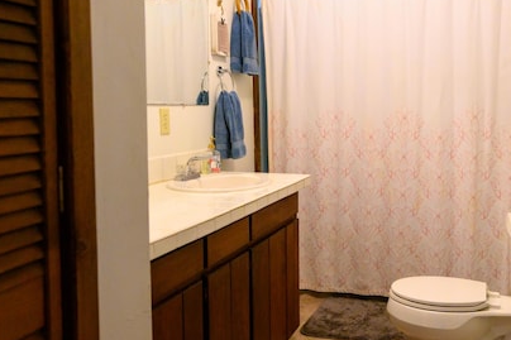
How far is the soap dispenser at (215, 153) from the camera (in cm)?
262.7
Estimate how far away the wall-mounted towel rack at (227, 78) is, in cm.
281.8
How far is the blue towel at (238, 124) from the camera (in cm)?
276.8
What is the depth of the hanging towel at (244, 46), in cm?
286.1
